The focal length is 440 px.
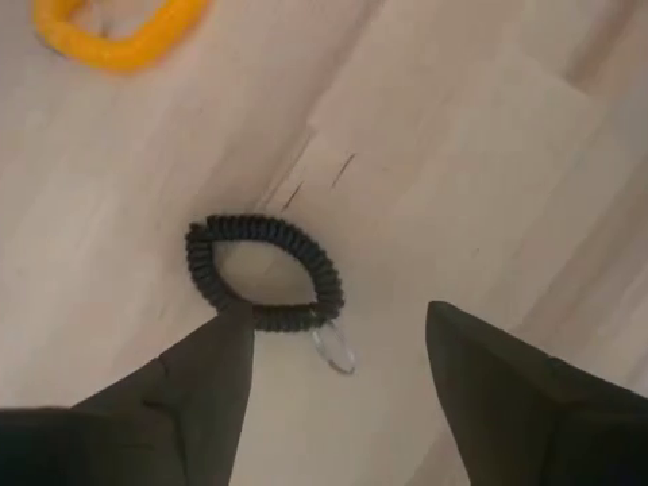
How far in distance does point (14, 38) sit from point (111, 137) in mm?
49

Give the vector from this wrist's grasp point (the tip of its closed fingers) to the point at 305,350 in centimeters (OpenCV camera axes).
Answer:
(-1.2, 2.3, 6.1)

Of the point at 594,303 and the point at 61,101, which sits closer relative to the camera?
the point at 61,101

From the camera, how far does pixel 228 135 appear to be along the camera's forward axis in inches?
6.34

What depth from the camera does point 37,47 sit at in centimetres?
15.4

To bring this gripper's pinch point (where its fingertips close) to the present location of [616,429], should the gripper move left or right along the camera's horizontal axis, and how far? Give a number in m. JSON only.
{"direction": "right", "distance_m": 0.030}

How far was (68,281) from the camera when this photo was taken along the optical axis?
0.531 ft

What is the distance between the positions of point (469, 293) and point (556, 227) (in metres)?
0.042

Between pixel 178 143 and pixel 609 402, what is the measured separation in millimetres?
148

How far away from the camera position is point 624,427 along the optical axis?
53 millimetres

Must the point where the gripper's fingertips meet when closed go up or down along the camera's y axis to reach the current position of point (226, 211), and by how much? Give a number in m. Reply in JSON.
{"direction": "up", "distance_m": 0.031}

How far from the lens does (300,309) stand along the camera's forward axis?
0.533 feet

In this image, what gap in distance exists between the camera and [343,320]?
170 mm

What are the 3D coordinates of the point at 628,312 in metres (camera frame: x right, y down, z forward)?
(0.120, 0.028, 0.177)

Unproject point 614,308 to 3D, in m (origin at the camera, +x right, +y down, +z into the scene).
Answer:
(0.114, 0.026, 0.177)

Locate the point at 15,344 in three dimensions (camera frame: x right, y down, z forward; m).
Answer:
(-0.120, 0.040, 0.163)

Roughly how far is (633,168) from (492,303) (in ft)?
0.245

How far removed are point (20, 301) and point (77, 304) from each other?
0.022 meters

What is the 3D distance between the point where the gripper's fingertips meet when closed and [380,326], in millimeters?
65

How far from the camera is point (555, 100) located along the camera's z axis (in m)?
0.168

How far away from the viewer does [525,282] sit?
17.4cm

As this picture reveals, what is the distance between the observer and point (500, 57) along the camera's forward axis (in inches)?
6.51
